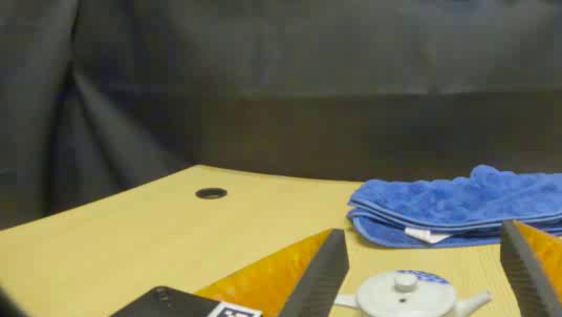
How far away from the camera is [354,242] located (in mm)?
427

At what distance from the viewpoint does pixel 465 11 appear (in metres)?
0.47

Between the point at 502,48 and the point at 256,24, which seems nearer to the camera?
the point at 502,48

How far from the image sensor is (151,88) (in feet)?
2.53

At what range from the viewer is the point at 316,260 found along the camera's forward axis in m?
0.12

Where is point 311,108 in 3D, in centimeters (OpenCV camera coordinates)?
(5.8, -10.6, 63.1)

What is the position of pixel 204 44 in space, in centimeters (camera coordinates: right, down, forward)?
(-17.9, -25.7, 68.3)

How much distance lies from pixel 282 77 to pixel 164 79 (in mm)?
309

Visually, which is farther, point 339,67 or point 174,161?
point 174,161

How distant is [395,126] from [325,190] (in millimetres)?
193

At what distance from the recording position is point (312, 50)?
1.962 feet

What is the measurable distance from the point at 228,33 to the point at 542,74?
0.63m

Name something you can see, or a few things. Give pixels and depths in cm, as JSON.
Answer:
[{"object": "light wooden table", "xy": [168, 233], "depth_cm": 46.5}]

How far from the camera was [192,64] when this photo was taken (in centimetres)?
70.7

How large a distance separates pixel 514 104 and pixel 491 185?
19.0cm

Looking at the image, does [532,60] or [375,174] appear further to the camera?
[375,174]

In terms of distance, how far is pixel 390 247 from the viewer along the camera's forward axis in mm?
393

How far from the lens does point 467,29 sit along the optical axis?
47.3 cm
